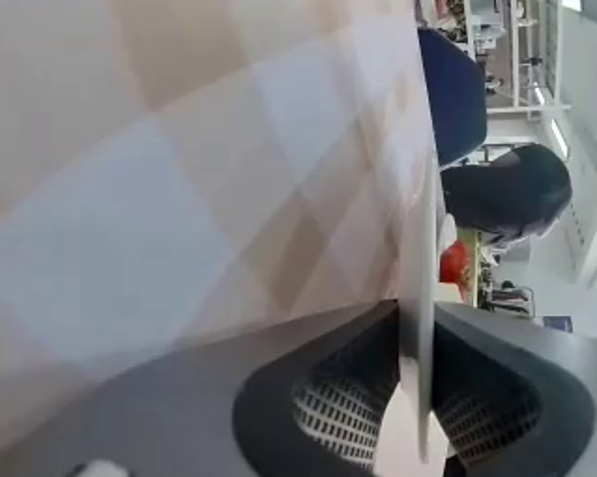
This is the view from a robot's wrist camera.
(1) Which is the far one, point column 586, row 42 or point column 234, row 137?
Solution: Point column 586, row 42
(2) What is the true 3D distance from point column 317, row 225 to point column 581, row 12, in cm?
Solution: 444 cm
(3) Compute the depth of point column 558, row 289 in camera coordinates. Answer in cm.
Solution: 322 cm
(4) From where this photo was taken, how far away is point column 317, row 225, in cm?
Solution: 10 cm
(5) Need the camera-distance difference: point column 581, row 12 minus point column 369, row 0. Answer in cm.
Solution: 141 cm
